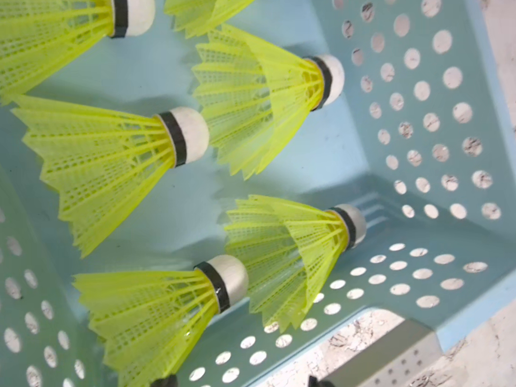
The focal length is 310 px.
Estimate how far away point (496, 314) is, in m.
0.24
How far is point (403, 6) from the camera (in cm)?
15.2
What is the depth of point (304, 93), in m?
0.16
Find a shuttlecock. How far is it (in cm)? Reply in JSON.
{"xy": [271, 89], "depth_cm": 15.0}
